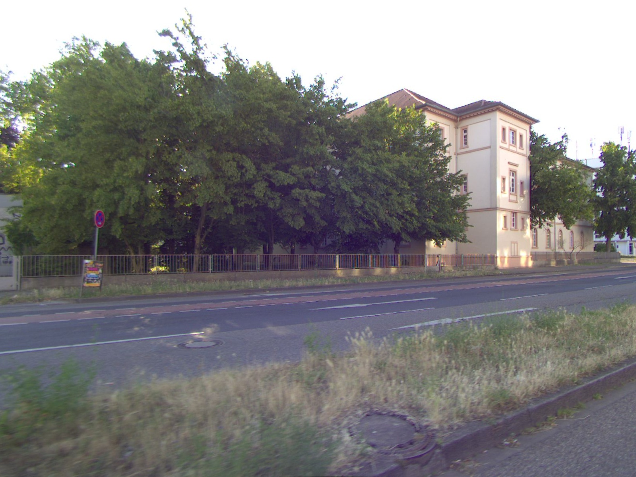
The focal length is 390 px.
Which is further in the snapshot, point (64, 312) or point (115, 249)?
point (115, 249)

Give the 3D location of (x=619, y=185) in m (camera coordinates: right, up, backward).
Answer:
(38.90, 6.65, -48.77)

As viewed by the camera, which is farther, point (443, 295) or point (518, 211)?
point (518, 211)

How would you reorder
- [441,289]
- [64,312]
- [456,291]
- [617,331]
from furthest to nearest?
[441,289]
[456,291]
[64,312]
[617,331]

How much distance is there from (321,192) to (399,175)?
9.06 meters

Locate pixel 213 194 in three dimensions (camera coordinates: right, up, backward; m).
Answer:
(-4.39, 1.79, -16.82)

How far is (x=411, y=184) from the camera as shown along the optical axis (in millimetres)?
23968

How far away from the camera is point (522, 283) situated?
1616 cm

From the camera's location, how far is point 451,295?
12.4 m

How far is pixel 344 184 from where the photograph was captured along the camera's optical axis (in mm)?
18043

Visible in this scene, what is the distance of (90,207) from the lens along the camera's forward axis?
14792mm

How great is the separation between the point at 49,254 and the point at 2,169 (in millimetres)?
40350

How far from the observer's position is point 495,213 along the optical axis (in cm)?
3120

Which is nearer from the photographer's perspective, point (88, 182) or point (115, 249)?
point (88, 182)

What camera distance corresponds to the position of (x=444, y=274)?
22.4 meters

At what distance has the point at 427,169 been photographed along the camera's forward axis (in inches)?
1005

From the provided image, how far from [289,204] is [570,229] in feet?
153

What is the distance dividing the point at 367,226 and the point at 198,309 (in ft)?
46.2

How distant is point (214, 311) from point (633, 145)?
61416mm

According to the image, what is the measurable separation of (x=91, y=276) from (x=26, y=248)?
23.3 feet

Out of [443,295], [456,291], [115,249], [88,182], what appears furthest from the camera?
[115,249]

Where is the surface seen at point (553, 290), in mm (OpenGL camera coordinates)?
(8102, -1716, -13033)

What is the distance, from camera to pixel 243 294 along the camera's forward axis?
13.6m
